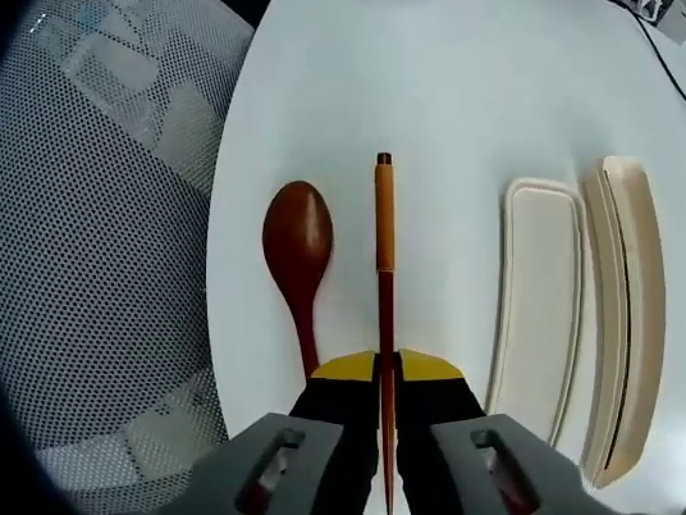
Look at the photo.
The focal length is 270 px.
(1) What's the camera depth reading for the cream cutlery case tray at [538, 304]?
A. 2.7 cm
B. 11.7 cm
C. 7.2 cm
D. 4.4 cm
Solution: B
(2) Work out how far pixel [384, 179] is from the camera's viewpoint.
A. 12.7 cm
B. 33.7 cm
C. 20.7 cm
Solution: A
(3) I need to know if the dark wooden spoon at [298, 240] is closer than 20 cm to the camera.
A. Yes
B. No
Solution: A
